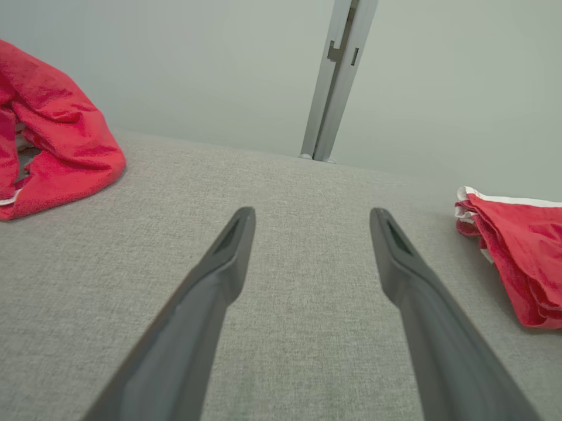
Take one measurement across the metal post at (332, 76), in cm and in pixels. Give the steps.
Real size ~ 8.0 cm
Opposite edges: (318, 73), (353, 82)
Size in the image = sqrt((353 - 318)**2 + (82 - 73)**2) = 36 px
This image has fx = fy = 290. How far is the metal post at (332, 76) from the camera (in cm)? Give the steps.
Depth = focal length * real size / size in the image = 290 * 8.0 / 36 = 64.4 cm
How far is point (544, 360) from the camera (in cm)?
20.8
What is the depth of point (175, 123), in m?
0.635
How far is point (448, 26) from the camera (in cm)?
58.5
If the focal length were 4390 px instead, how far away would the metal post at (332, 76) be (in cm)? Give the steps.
Depth = focal length * real size / size in the image = 4390 * 8.0 / 36 = 975.6 cm
